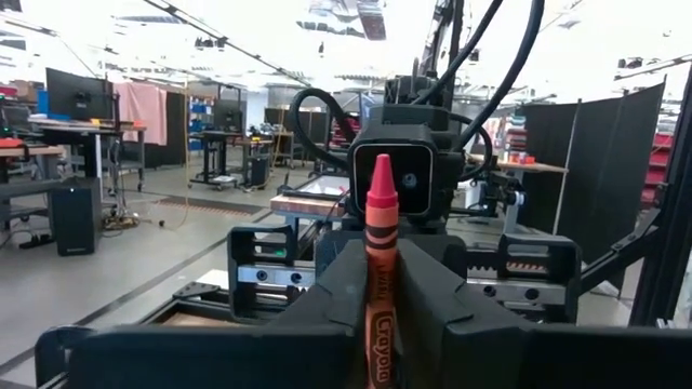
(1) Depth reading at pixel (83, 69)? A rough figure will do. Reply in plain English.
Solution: The camera is separated from pixel (83, 69) by 482 centimetres.
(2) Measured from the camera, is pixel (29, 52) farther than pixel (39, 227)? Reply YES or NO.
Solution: YES.
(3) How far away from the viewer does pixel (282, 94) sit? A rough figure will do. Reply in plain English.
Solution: Pixel (282, 94) has a depth from the camera of 566 centimetres.
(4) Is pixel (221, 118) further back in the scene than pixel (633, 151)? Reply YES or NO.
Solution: YES.
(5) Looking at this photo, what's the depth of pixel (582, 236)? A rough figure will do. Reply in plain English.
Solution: Pixel (582, 236) lies at roughly 329 centimetres from the camera.
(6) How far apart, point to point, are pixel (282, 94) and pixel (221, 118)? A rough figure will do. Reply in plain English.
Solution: Measured point to point, pixel (282, 94) and pixel (221, 118) are 106 centimetres apart.
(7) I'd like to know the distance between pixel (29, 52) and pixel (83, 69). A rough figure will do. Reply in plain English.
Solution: The distance of pixel (29, 52) from pixel (83, 69) is about 56 centimetres.
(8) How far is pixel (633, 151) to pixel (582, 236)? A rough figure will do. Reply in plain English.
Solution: The actual distance between pixel (633, 151) and pixel (582, 236) is close to 90 centimetres.
